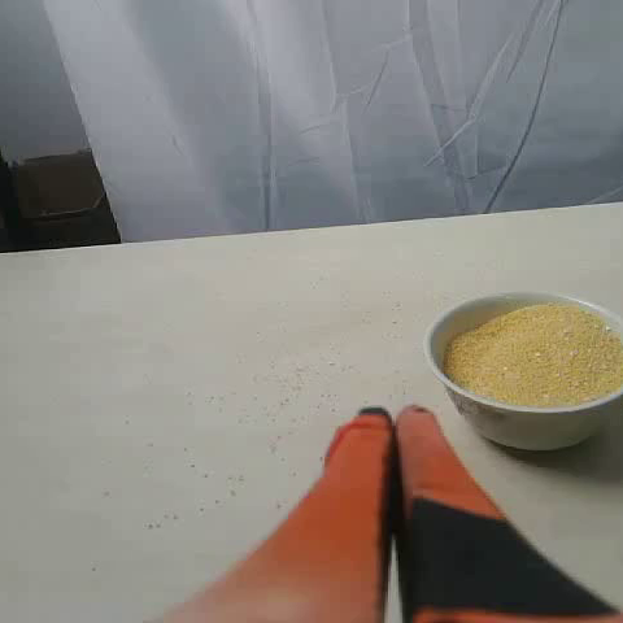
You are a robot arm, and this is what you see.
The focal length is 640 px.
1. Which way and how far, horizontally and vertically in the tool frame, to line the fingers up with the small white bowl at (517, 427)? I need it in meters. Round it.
0.07 m to the right; 0.12 m down
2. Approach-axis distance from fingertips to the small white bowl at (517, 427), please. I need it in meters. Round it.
0.19 m
